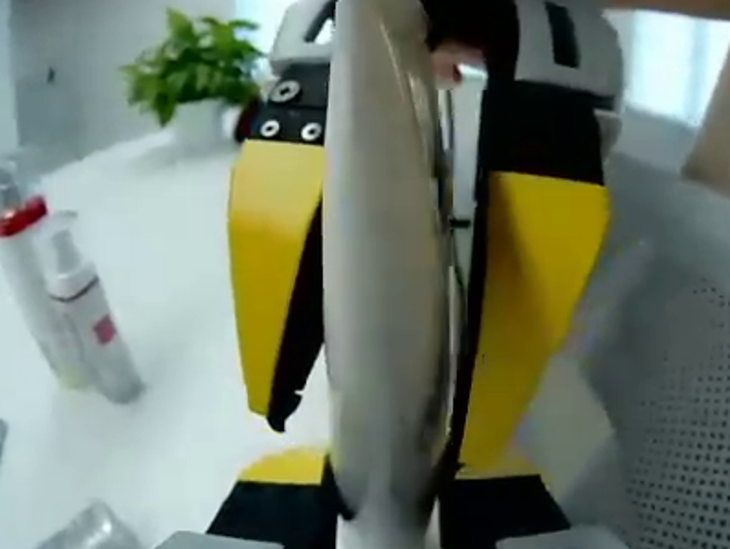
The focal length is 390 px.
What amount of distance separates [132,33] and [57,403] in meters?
2.766

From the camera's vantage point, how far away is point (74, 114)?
7.154 ft

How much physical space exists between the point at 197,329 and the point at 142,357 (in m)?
0.050

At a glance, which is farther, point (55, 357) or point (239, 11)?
point (239, 11)

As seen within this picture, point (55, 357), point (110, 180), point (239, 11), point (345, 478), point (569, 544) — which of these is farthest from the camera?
point (239, 11)

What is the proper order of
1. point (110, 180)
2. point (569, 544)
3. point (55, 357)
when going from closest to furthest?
point (569, 544), point (55, 357), point (110, 180)

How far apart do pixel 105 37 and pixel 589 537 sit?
3146 mm

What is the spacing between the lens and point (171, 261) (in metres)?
0.375

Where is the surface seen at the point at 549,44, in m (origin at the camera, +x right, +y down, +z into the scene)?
(0.040, -0.050, 0.067)

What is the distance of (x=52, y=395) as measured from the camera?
0.204 meters

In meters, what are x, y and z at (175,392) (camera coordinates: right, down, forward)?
(-0.123, 0.075, 0.222)

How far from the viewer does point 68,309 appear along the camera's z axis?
166 millimetres

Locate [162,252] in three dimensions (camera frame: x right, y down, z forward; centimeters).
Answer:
(-22.8, -2.5, 39.6)

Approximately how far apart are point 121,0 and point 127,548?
303.2 cm

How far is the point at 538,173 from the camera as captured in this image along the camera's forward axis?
0.062 metres

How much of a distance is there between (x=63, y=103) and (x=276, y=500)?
3401 mm

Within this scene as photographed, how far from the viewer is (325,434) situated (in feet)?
0.658

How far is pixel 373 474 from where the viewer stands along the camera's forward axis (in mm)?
78

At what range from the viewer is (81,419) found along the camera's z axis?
0.192m

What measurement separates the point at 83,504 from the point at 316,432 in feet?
0.475

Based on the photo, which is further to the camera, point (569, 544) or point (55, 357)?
point (55, 357)

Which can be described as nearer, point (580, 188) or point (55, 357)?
point (580, 188)

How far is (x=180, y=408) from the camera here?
8.33 inches
